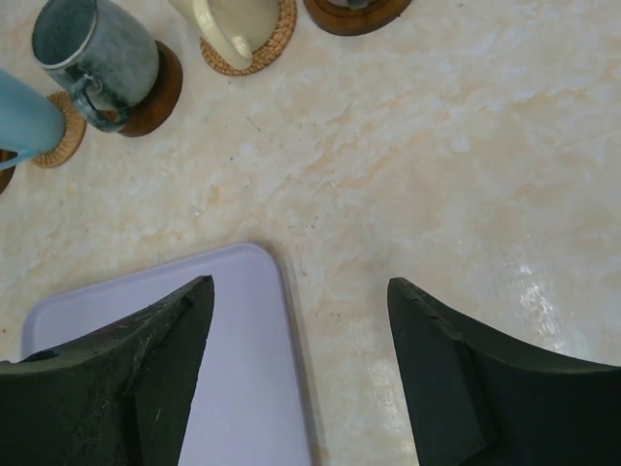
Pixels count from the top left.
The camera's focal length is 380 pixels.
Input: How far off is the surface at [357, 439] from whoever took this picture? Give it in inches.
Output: 11.0 inches
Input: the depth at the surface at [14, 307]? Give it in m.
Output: 0.431 meters
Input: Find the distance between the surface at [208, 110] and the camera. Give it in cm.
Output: 38.2 centimeters
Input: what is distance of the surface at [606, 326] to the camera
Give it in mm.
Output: 241 millimeters
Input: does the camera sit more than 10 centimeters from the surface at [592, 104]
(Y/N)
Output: Y
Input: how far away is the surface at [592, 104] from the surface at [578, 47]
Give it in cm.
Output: 4.6 centimeters
